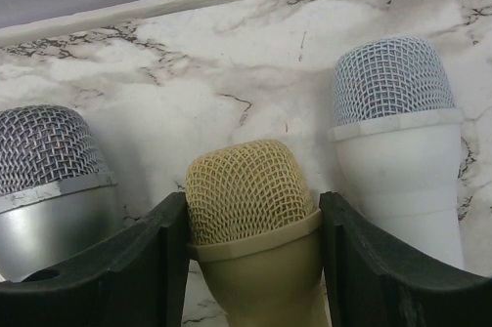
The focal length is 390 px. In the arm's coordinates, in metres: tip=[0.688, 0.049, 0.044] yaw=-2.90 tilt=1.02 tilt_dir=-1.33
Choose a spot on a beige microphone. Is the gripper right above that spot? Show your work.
Beige microphone: at (248, 184)
Where the gripper would land: (257, 202)
Offset right in the picture ≈ -0.002 m
Offset up in the picture ≈ 0.005 m
Picture right, in the arm's axes = (cos(yaw), sin(yaw)) = (cos(-2.90), sin(-2.90)) = (-0.971, -0.239)
Picture up, in the arm's axes = (-sin(yaw), cos(yaw)) = (0.239, -0.971)
Move = offset right * picture right + offset up * picture up = -0.002 * (-0.971, -0.239) + 0.005 * (0.239, -0.971) = (0.003, -0.004) m
New position = tip + move = (0.688, 0.049) + (0.003, -0.004) = (0.691, 0.045) m
Distance to move = sqrt(0.003^2 + (-0.004)^2) = 0.005 m
Lined up (within 0.02 m)? 0.005 < 0.02, so yes
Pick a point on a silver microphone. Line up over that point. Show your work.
Silver microphone: at (31, 179)
Where the gripper would land: (257, 202)
Offset right in the picture ≈ -0.073 m
Offset up in the picture ≈ 0.007 m
Picture right, in the arm's axes = (cos(yaw), sin(yaw)) = (cos(-2.90), sin(-2.90)) = (-0.971, -0.239)
Picture up, in the arm's axes = (-sin(yaw), cos(yaw)) = (0.239, -0.971)
Move = offset right * picture right + offset up * picture up = -0.073 * (-0.971, -0.239) + 0.007 * (0.239, -0.971) = (0.073, 0.011) m
New position = tip + move = (0.688, 0.049) + (0.073, 0.011) = (0.761, 0.060) m
Distance to move = sqrt(0.073^2 + 0.011^2) = 0.074 m
Lined up to begin with (within 0.02 m)? 0.074 >= 0.02, so no
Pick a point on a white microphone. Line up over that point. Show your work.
White microphone: at (393, 110)
Where the gripper would land: (257, 202)
Offset right in the picture ≈ 0.046 m
Offset up in the picture ≈ 0.029 m
Picture right, in the arm's axes = (cos(yaw), sin(yaw)) = (cos(-2.90), sin(-2.90)) = (-0.971, -0.239)
Picture up, in the arm's axes = (-sin(yaw), cos(yaw)) = (0.239, -0.971)
Move = offset right * picture right + offset up * picture up = 0.046 * (-0.971, -0.239) + 0.029 * (0.239, -0.971) = (-0.038, -0.039) m
New position = tip + move = (0.688, 0.049) + (-0.038, -0.039) = (0.650, 0.010) m
Distance to move = sqrt((-0.038)^2 + (-0.039)^2) = 0.054 m
Lined up to begin with (within 0.02 m)? 0.054 >= 0.02, so no
